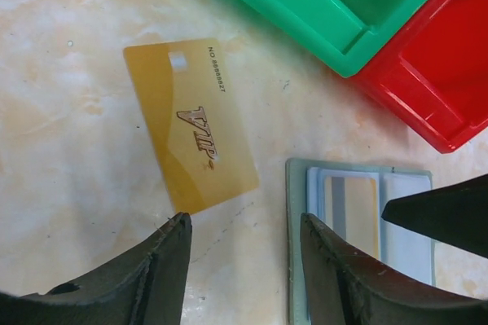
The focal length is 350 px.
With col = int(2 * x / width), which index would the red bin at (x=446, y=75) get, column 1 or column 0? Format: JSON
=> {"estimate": "column 1"}
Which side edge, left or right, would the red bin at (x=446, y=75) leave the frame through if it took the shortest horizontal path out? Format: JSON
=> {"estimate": "right"}
